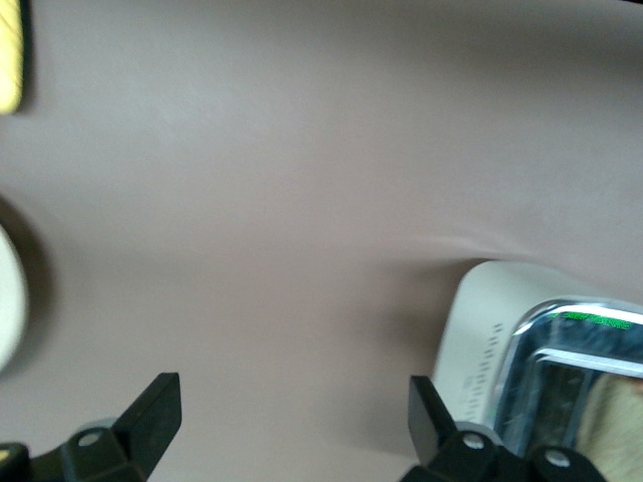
The sideways correction needed to align the end effector with the bread near column 615, row 442 is 268 mm right.
Counting only the direction the gripper points, the bread near column 615, row 442 is ahead of the jaw tips by 157 mm.
Relative to where the jaws point in the wrist view, the bread near column 615, row 442 is 135 mm down.
